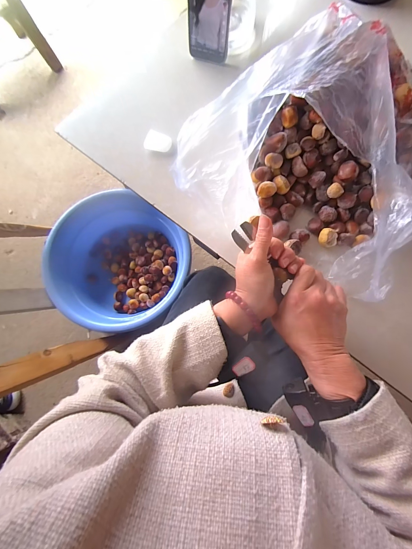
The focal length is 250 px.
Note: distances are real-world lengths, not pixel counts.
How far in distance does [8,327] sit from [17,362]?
2.069 ft

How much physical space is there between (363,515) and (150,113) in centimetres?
60.8

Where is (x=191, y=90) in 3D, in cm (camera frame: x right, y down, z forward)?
(-2.9, -35.9, 48.4)

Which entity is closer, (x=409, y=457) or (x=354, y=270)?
(x=409, y=457)

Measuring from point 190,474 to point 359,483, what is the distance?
8.27 inches

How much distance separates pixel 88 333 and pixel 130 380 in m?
0.712

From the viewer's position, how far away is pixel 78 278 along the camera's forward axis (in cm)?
63.8

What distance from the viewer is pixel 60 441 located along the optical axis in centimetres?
21.2

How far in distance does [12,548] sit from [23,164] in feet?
4.404

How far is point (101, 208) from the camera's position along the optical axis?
670 mm

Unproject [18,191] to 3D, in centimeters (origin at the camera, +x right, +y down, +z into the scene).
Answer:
(-79.6, -35.3, 106.4)

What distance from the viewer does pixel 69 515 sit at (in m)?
0.133

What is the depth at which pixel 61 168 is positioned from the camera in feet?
3.538

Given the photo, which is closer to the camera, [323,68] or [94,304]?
[323,68]

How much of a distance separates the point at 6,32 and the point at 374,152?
1.770m

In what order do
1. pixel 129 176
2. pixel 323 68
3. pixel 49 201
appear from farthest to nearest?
1. pixel 49 201
2. pixel 129 176
3. pixel 323 68

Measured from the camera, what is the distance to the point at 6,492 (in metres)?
0.162

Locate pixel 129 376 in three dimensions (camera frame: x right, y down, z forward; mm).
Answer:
(-91, 122, 305)

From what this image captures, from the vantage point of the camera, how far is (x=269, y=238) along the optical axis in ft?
1.010

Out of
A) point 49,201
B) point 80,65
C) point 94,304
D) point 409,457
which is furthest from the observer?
point 80,65

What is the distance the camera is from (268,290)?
1.023ft

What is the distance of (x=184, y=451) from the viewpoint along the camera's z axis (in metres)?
0.195

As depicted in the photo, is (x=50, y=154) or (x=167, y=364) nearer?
(x=167, y=364)
